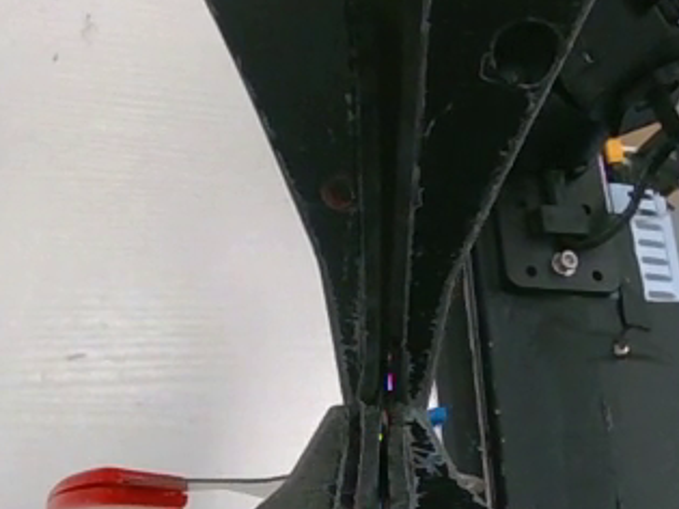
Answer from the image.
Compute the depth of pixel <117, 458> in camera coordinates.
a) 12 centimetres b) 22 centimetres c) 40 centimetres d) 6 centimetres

c)

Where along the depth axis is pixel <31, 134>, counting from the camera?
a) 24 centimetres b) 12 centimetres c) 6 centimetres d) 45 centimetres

d)

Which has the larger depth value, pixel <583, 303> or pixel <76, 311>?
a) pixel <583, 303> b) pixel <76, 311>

a)

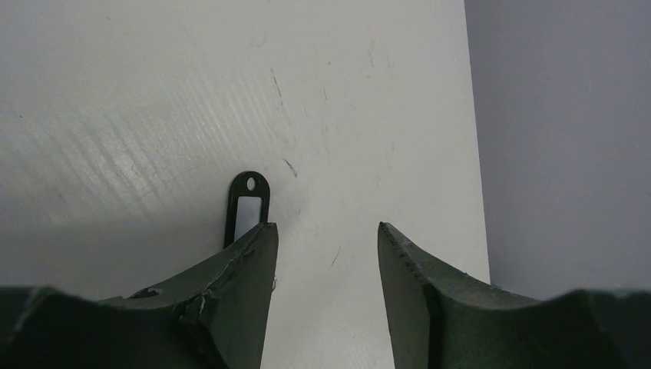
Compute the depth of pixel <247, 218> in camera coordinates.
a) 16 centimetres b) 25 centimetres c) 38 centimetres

a)

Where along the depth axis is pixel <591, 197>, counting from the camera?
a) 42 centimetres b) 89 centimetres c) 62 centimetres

a)

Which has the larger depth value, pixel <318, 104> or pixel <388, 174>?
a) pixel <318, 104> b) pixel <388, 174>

b)

